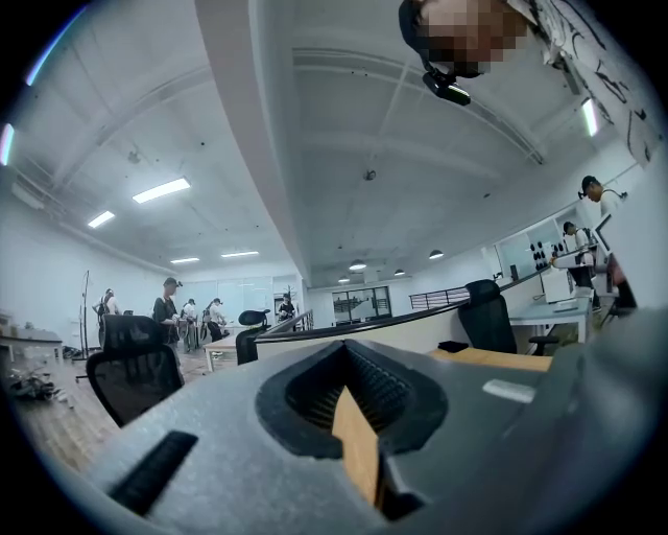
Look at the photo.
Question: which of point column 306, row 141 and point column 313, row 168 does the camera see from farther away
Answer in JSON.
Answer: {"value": "point column 313, row 168"}

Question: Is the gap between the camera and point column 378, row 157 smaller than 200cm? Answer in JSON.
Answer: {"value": false}

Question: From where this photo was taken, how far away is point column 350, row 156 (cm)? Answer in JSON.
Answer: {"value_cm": 245}

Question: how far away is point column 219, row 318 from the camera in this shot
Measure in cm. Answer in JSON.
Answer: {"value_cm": 377}

